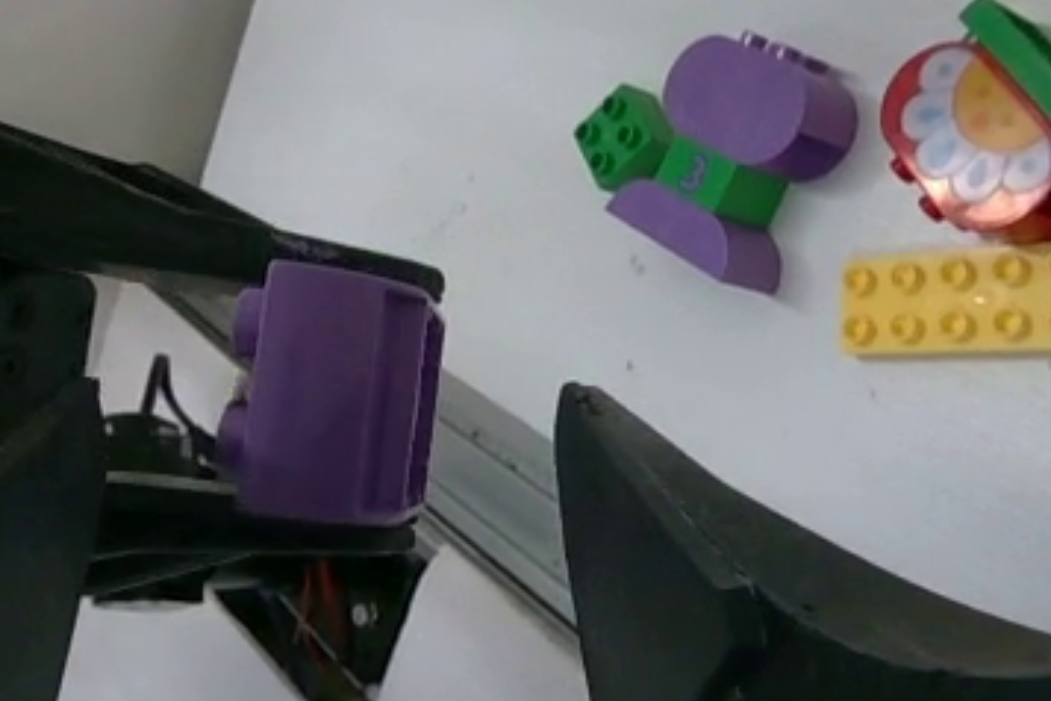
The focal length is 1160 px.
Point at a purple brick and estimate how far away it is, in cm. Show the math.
Location: (761, 101)
Edges: (678, 61), (849, 147)
Size in pixels = √((849 - 678)² + (147 - 61)²) = 191 px
Actual size ≈ 6.8 cm
Depth = focal length · actual size / size in pixels = 1160 · 6.8 / 191 = 41.3 cm
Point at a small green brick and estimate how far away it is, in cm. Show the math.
Location: (746, 195)
Edges: (663, 160), (776, 208)
Size in pixels = √((776 - 663)² + (208 - 160)²) = 123 px
Actual size ≈ 4.4 cm
Depth = focal length · actual size / size in pixels = 1160 · 4.4 / 123 = 41.5 cm
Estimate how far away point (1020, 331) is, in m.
0.330
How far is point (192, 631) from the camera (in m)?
0.705
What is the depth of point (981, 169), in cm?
32.8
